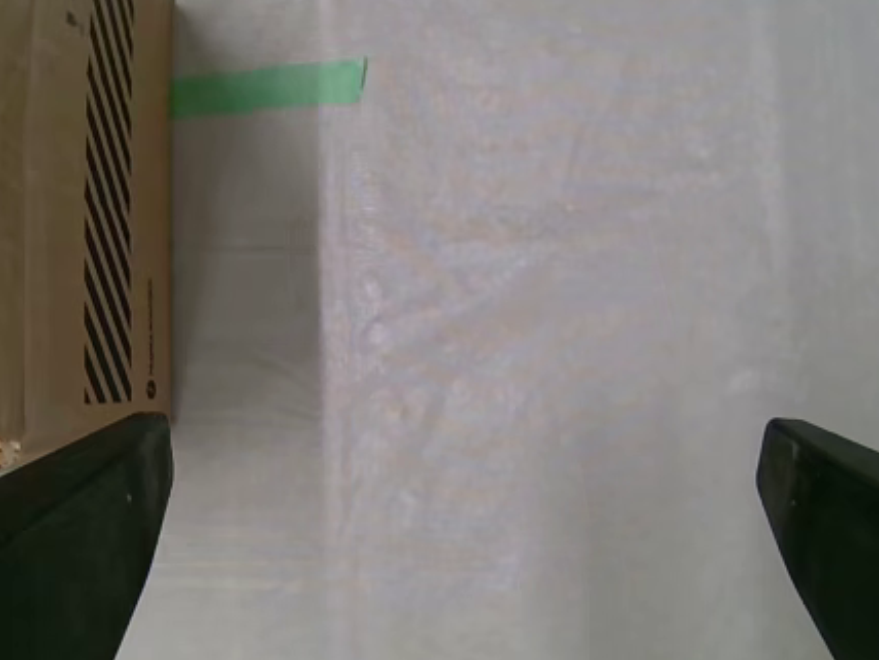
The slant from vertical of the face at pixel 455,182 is 90 deg.
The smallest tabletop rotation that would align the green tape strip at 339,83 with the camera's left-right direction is 2 deg.
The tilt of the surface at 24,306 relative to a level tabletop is 83 deg.
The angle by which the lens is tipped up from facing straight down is 6 deg.
